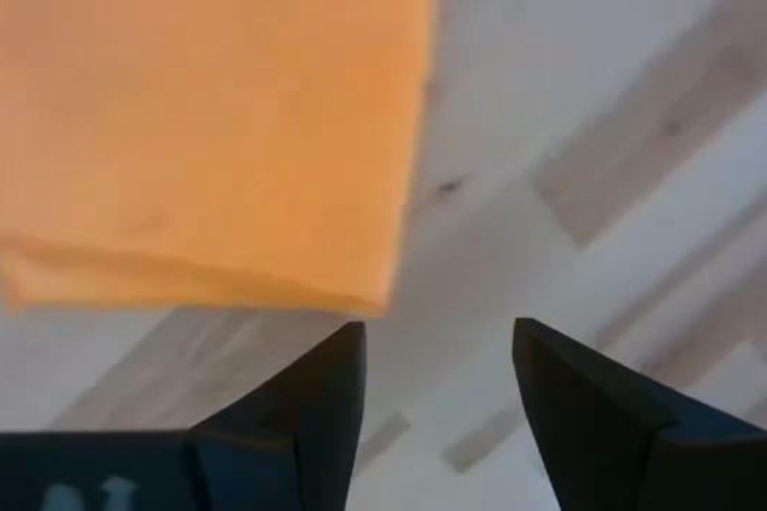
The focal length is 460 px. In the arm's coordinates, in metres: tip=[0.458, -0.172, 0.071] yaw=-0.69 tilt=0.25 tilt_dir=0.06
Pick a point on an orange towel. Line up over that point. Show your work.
Orange towel: pixel (178, 134)
Where the gripper would land: (388, 278)
Error right in the picture ≈ -0.072 m
Error up in the picture ≈ 0.054 m
Picture right, in the arm's axes = (cos(yaw), sin(yaw)) = (cos(-0.69), sin(-0.69)) = (0.771, -0.637)
Picture up, in the arm's axes = (-sin(yaw), cos(yaw)) = (0.637, 0.771)
Move = error right × picture right + error up × picture up = -0.072 × (0.771, -0.637) + 0.054 × (0.637, 0.771) = (-0.021, 0.087) m
New position = tip + move = (0.458, -0.172) + (-0.021, 0.087) = (0.437, -0.085) m
Length of the move = √((-0.021)² + 0.087²) = 0.089 m
Lined up to begin with (within 0.02 m)? 0.089 ≥ 0.02, so no
